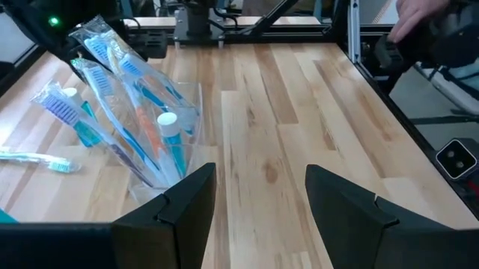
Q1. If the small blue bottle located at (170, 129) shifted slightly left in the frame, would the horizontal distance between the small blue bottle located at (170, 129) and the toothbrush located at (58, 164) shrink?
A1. yes

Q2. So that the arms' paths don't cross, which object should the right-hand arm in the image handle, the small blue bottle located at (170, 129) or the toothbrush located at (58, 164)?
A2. the small blue bottle

